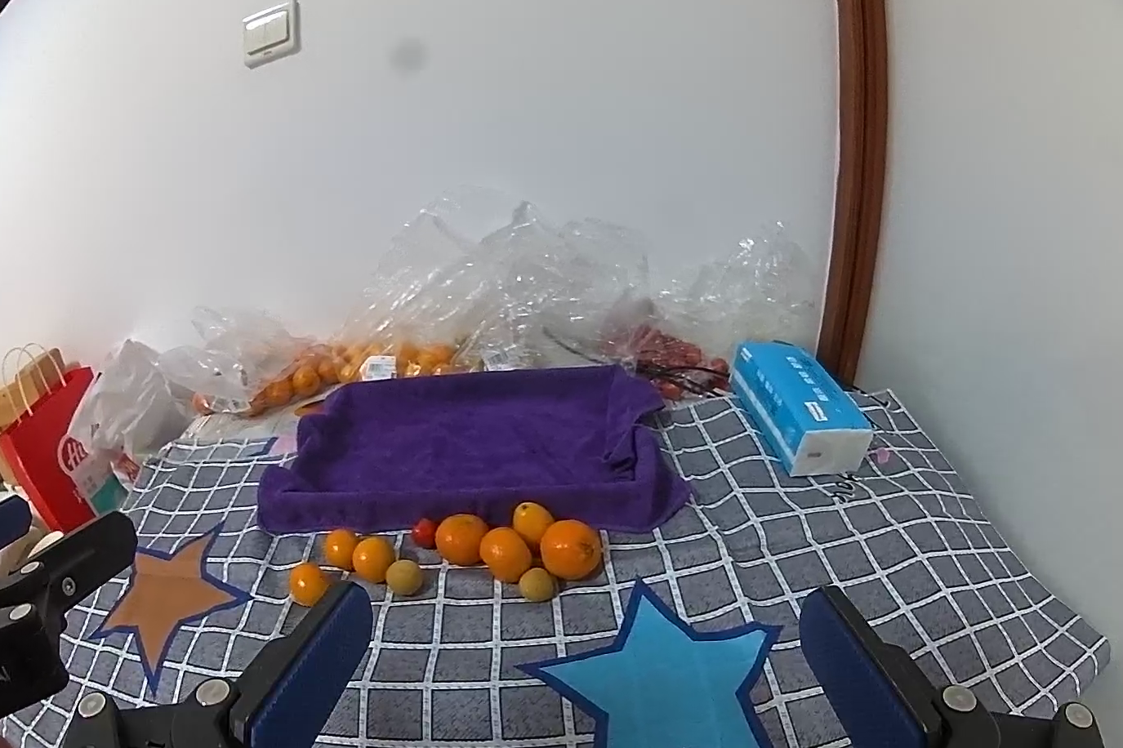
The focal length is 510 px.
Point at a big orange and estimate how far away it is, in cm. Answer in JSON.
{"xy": [569, 545], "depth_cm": 34.7}
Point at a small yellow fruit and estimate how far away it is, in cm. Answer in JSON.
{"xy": [537, 585], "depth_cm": 34.0}
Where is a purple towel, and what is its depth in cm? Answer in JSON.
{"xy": [393, 452], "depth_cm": 48.9}
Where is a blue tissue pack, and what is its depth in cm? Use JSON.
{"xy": [810, 423], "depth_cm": 41.0}
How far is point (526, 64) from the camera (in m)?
0.49
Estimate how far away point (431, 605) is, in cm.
33.8
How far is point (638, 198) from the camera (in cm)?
60.1
